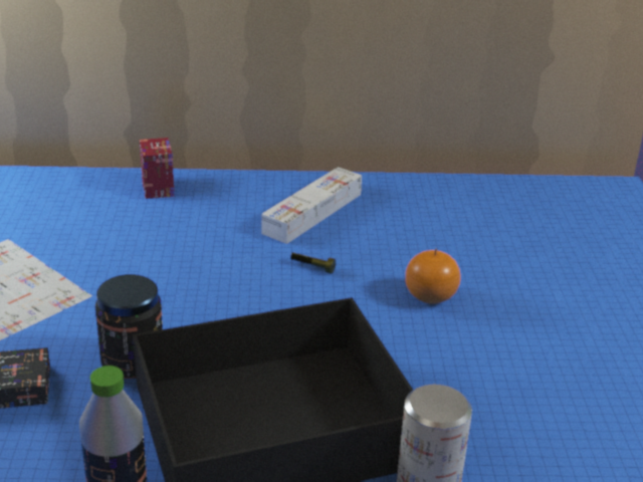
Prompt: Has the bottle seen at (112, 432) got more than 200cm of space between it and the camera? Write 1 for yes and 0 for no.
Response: 0

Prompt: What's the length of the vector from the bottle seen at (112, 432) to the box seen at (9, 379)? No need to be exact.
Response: 28cm

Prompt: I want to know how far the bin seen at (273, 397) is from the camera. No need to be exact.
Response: 115cm

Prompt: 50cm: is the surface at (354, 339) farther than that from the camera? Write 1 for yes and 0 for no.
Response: 1

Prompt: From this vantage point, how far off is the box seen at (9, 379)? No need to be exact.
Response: 112cm

